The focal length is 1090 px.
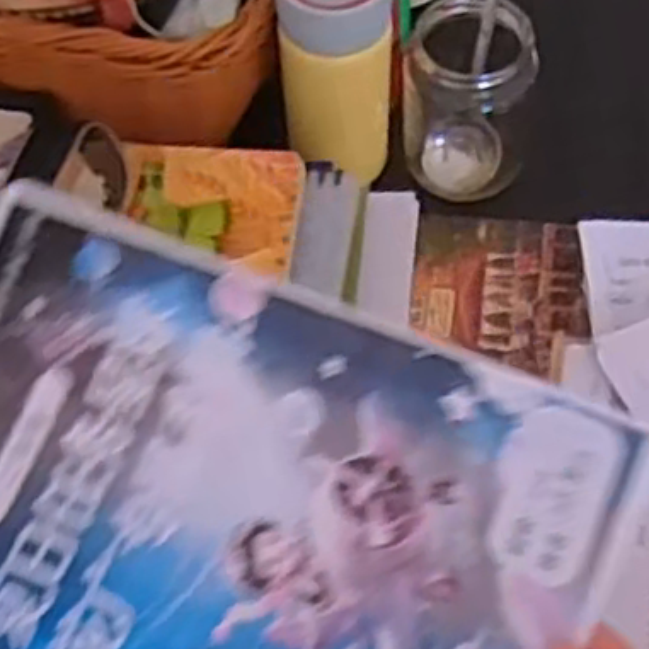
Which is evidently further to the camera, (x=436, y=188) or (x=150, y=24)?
(x=436, y=188)

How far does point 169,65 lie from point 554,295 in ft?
0.841

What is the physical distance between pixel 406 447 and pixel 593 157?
0.350m

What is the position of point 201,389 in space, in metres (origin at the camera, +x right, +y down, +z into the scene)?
(-0.052, 0.027, 0.461)

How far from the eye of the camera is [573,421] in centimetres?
42.1

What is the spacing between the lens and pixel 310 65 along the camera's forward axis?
0.613 meters

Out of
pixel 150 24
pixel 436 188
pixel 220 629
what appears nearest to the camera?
pixel 220 629

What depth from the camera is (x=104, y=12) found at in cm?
56.6

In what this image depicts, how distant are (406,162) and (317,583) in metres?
0.322

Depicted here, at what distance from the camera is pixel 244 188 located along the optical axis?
23.79 inches

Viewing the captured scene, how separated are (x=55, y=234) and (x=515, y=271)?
0.288m

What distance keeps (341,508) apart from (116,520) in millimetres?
92

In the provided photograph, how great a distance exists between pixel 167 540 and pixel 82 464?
48mm

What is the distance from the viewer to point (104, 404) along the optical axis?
1.513ft

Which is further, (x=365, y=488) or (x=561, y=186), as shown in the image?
(x=561, y=186)

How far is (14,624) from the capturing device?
1.374 ft

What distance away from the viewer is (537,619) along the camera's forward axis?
430mm

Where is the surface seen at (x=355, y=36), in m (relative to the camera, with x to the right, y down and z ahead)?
(0.017, -0.152, 0.579)

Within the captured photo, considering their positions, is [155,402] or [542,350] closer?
[155,402]

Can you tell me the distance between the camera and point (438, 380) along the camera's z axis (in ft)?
1.431

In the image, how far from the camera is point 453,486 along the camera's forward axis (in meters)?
0.439

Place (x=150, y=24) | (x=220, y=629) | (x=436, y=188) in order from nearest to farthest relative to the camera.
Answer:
(x=220, y=629) → (x=150, y=24) → (x=436, y=188)

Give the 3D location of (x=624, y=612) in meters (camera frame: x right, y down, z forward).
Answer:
(0.148, 0.142, 0.528)
